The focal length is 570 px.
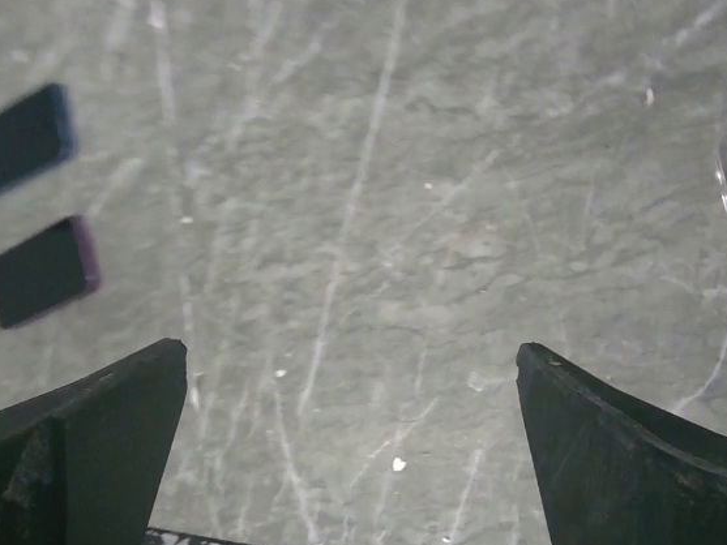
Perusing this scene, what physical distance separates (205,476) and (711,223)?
1.289 feet

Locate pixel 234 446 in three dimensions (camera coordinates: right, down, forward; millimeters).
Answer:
(-100, 134, 435)

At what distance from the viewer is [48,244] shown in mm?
520

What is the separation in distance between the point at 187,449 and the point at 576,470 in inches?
16.22

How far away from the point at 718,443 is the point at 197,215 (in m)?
0.409

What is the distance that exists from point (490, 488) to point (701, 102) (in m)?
0.245

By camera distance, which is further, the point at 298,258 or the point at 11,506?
the point at 298,258

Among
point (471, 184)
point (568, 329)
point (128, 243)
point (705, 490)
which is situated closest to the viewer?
point (705, 490)

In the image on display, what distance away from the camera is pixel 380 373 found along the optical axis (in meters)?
0.374

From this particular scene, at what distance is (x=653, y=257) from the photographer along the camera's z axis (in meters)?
0.297

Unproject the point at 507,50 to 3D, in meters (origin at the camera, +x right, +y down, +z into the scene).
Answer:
(0.083, -0.129, 0.328)

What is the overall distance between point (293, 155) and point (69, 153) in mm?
236

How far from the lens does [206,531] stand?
45.1cm

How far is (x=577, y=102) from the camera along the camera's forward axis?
31.1 centimetres

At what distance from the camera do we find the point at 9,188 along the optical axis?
1.797 feet

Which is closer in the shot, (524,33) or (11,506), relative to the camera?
(11,506)

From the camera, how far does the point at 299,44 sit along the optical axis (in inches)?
15.43

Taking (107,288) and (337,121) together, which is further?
(107,288)

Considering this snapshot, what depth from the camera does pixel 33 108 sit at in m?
0.517

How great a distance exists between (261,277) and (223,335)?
5.9 cm

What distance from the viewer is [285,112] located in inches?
15.74

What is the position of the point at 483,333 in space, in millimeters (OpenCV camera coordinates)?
(72, 37, 341)

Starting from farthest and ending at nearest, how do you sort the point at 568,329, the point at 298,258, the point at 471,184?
the point at 298,258 > the point at 471,184 > the point at 568,329
